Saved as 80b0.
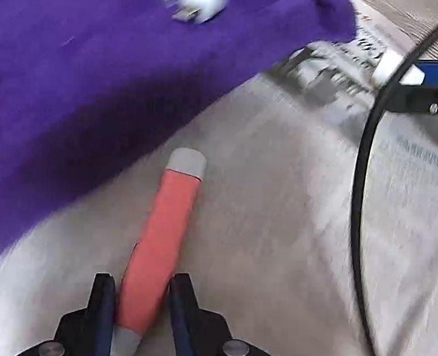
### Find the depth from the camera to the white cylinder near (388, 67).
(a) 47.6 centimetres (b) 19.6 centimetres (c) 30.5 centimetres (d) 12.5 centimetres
b

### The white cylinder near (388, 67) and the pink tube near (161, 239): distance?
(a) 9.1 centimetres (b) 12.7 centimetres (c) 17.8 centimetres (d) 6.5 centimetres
c

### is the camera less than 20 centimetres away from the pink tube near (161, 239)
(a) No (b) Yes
b

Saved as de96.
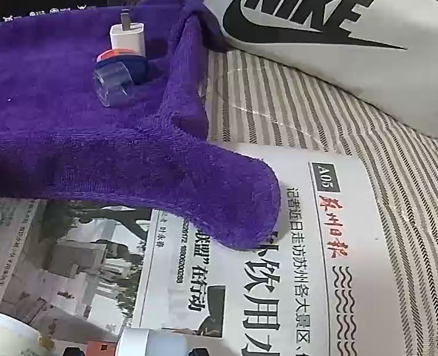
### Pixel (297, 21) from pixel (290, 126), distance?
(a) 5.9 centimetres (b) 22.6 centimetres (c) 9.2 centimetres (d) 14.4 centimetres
c

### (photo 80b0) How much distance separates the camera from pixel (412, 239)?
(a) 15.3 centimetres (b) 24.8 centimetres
a

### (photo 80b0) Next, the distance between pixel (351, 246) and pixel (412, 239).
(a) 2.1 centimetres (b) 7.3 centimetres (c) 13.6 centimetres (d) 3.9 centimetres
d

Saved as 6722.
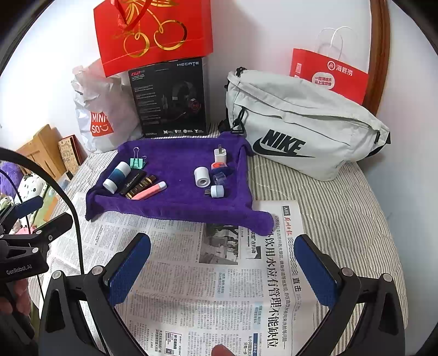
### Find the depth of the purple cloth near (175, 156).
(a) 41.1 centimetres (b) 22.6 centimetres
a

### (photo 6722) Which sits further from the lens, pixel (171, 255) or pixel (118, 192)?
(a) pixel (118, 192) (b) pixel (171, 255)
a

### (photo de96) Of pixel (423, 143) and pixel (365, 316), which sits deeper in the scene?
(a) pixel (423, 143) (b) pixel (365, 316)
a

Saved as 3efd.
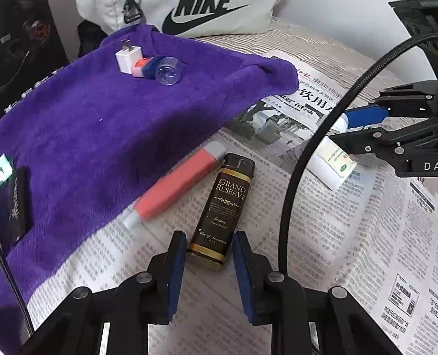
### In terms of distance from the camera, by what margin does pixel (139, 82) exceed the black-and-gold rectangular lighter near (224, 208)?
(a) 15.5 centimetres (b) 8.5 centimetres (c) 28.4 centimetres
b

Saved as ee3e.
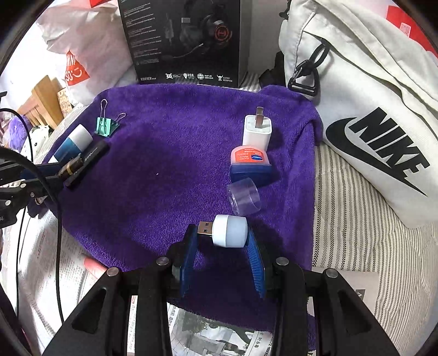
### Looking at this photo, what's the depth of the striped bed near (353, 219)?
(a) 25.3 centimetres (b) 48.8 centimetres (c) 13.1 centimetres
c

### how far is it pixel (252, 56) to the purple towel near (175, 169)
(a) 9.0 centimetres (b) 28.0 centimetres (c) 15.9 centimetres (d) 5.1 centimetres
b

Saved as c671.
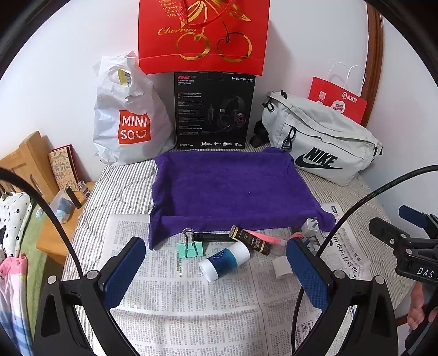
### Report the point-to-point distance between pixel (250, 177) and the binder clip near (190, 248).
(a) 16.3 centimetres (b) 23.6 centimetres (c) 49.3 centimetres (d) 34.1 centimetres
b

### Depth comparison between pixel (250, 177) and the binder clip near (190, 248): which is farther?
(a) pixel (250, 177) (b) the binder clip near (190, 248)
a

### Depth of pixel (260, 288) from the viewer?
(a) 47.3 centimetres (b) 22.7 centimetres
b

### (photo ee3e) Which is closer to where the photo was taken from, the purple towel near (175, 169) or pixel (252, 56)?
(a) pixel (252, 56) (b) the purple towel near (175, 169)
b

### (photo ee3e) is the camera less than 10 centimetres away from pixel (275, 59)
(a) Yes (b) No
b

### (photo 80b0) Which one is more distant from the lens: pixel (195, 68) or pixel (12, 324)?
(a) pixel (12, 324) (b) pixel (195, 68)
b

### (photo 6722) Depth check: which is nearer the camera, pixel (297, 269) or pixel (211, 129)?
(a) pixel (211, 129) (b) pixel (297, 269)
b

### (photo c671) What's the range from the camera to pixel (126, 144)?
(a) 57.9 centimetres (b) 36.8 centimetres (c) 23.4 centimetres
b

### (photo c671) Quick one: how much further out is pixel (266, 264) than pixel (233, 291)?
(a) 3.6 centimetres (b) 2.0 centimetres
a

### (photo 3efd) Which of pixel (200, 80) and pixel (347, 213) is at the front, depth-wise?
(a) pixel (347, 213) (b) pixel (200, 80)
a

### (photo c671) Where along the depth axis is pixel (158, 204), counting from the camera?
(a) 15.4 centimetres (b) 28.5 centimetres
b

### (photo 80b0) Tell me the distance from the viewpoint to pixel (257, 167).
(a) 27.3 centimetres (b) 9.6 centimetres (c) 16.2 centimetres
c

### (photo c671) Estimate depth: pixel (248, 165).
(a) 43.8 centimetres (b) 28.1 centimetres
a

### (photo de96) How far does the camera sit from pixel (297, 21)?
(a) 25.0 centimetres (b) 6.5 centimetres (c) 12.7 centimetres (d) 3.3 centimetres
a

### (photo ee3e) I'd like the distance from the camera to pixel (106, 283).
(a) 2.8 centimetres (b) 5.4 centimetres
b

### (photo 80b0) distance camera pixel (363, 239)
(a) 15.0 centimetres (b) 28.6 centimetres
a

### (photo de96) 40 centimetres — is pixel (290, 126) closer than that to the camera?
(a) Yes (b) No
a

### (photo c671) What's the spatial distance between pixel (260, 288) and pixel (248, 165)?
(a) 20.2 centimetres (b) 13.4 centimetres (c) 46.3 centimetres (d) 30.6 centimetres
d

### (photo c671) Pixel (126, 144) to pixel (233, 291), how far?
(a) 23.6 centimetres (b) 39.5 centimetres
b

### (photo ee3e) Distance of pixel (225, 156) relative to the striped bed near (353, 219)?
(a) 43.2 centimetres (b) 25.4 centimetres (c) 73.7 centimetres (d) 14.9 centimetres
d

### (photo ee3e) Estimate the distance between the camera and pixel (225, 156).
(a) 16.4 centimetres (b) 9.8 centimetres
a

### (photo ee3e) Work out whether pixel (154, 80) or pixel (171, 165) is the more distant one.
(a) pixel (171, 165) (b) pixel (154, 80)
b

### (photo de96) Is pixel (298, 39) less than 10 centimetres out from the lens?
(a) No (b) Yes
a

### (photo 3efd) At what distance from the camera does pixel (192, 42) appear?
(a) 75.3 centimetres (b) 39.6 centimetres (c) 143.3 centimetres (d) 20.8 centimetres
d

